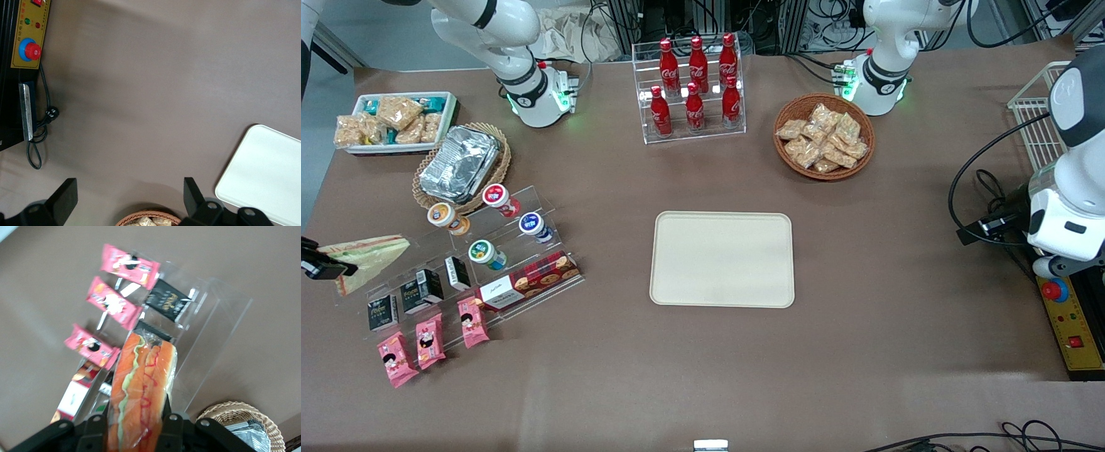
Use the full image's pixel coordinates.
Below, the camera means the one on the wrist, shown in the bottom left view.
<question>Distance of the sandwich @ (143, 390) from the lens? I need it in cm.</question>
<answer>About 12.4 cm</answer>
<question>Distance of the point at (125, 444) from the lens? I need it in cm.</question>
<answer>About 9.8 cm</answer>
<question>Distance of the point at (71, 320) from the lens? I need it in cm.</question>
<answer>About 46.1 cm</answer>
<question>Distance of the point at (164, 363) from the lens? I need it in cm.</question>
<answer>About 14.4 cm</answer>
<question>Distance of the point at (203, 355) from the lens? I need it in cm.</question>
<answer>About 46.7 cm</answer>
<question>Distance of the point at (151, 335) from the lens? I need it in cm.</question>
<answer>About 33.5 cm</answer>
